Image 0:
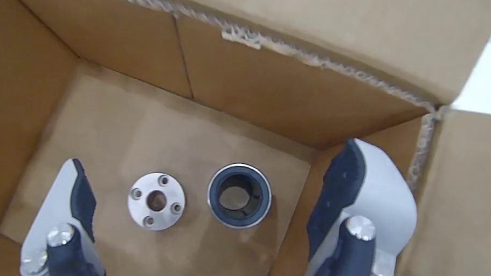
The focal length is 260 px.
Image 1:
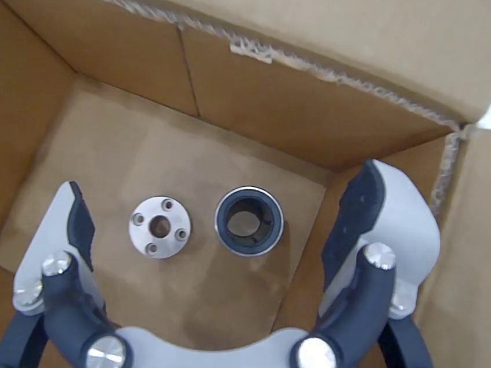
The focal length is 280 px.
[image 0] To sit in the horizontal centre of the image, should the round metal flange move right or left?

right

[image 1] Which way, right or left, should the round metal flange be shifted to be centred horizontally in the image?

right

